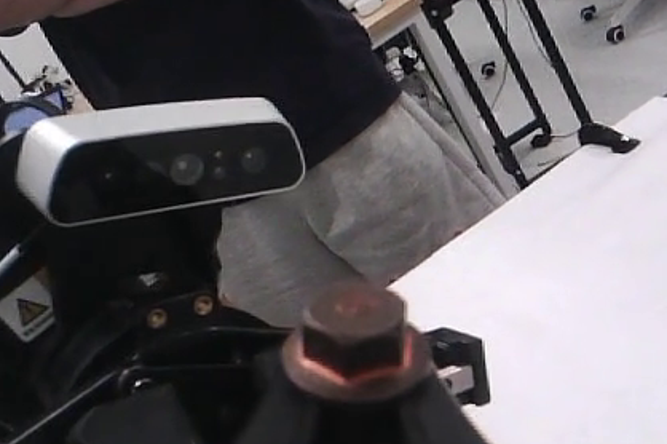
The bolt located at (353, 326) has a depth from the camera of 10 cm.
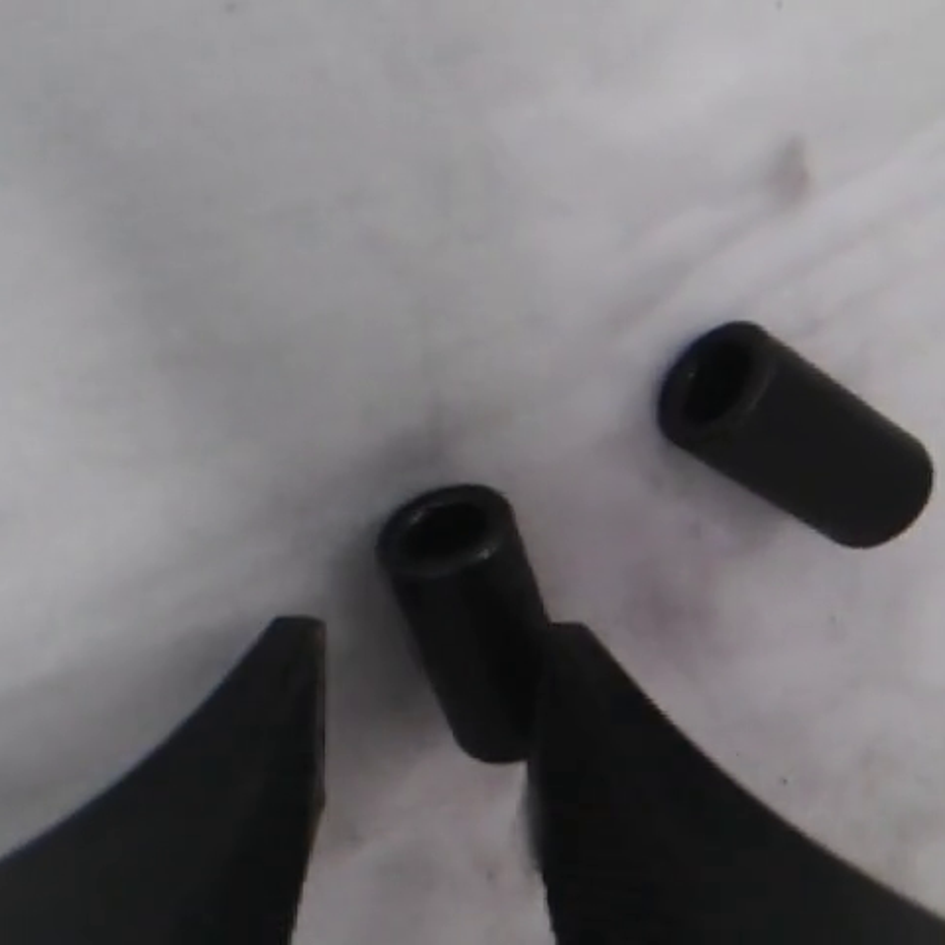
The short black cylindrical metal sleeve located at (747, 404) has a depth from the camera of 12 cm.
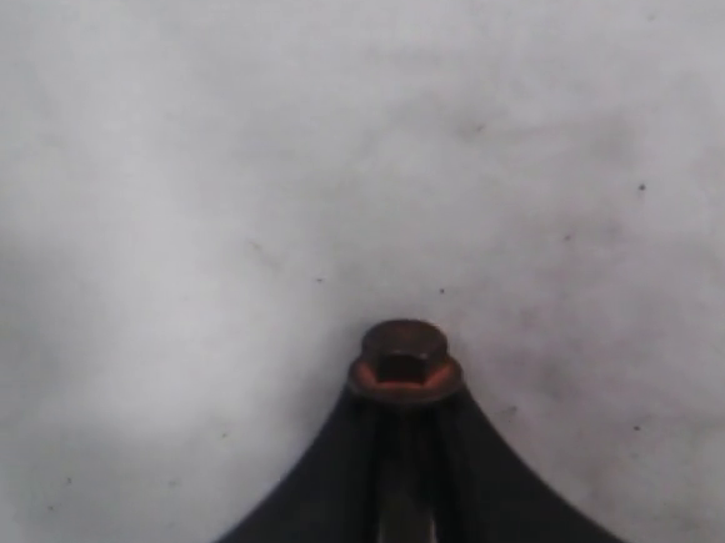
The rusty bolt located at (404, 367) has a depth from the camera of 10 cm.
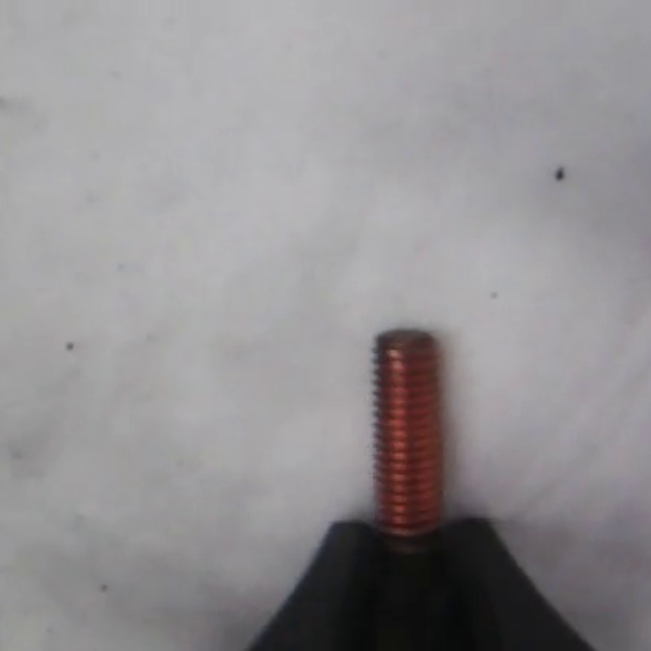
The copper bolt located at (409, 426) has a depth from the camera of 11 cm.
